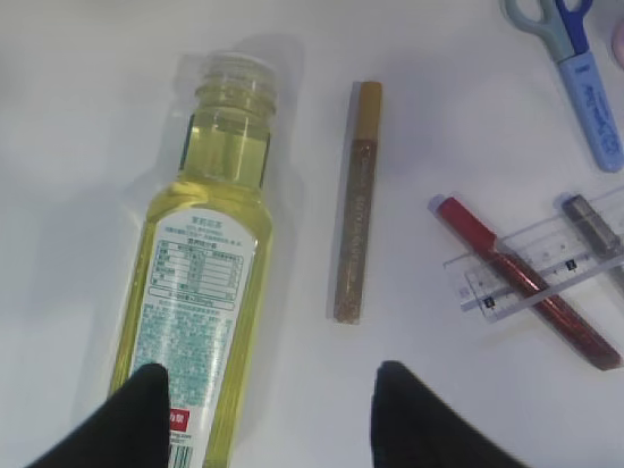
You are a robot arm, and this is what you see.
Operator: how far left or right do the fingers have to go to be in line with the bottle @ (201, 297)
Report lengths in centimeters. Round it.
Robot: left 3 centimeters
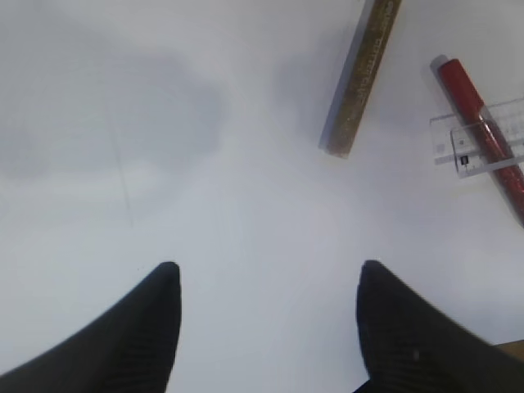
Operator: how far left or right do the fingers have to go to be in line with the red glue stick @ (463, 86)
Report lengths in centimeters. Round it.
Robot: right 11 centimeters
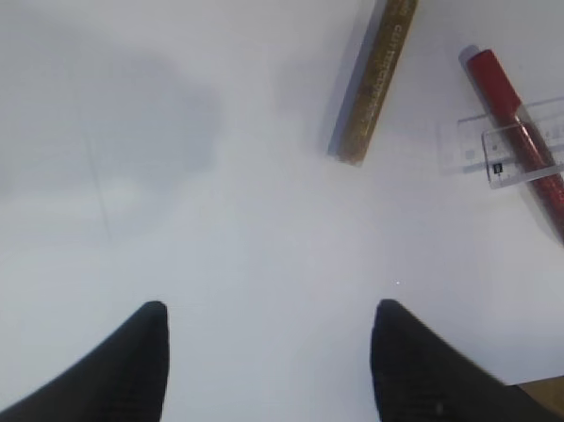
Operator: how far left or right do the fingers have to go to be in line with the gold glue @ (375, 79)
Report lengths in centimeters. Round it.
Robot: right 5 centimeters
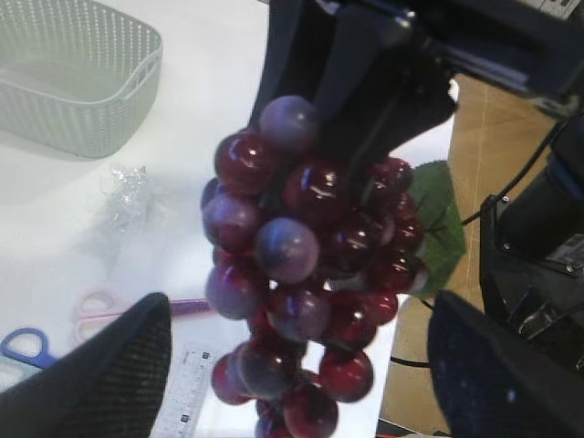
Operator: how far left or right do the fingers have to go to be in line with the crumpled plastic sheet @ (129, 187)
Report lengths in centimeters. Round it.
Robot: left 17 centimeters
